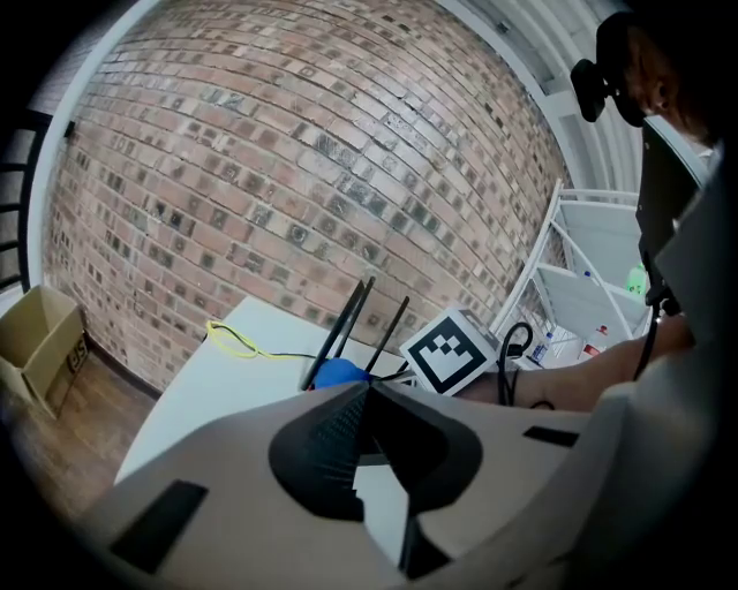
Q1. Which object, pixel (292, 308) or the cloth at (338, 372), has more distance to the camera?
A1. pixel (292, 308)

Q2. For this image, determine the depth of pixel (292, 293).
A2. 476 mm

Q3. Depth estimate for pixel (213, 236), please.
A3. 368 mm

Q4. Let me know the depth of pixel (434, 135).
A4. 429 mm

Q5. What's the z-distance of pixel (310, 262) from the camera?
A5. 464 mm

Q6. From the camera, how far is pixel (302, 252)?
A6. 451 mm

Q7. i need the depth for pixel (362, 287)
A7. 243 mm

